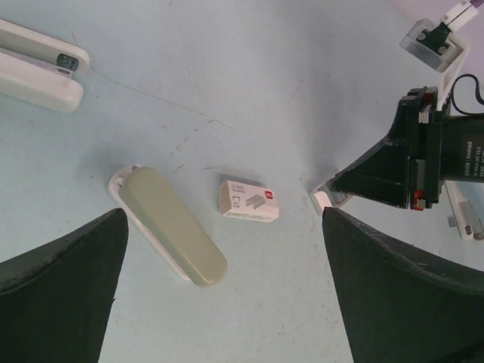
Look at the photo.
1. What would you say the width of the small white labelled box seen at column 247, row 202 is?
Measured across, the small white labelled box seen at column 247, row 202 comes to 32 mm.
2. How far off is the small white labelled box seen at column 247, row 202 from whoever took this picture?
Looking through the camera, the small white labelled box seen at column 247, row 202 is about 303 mm away.
